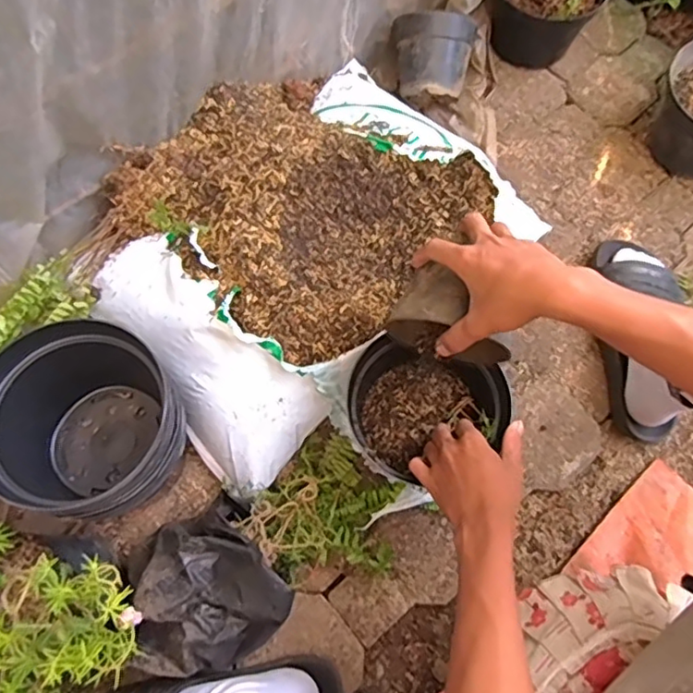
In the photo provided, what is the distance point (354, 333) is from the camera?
67.8 centimetres

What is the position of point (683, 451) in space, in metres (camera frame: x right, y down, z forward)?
(0.442, 0.138, 0.794)

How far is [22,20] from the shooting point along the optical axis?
517 mm

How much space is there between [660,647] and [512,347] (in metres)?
0.410

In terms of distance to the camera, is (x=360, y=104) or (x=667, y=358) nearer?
(x=667, y=358)

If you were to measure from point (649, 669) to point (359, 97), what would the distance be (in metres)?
0.720

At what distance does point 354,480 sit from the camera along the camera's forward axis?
28.09 inches

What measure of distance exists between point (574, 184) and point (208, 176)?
0.529m

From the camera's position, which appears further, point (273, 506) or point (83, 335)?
point (273, 506)

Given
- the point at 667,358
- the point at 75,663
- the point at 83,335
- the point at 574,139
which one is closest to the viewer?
the point at 667,358

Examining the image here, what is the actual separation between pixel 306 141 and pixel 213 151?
12.9 centimetres

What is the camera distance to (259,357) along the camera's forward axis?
0.661 meters

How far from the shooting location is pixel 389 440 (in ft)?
2.295

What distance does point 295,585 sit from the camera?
2.195 ft

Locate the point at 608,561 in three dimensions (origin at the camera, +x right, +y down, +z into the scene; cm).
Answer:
(31.7, 26.0, 73.4)

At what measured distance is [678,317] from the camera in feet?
1.352

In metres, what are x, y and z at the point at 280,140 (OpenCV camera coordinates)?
(-0.076, -0.238, 0.701)

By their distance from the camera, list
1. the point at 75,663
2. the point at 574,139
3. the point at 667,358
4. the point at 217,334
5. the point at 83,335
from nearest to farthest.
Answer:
the point at 667,358 < the point at 75,663 < the point at 83,335 < the point at 217,334 < the point at 574,139

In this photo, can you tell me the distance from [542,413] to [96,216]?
24.12 inches

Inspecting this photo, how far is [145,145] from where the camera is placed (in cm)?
74.6

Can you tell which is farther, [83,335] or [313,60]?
[313,60]

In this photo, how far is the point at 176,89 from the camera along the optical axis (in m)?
0.716

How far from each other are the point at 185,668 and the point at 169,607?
6.6 cm
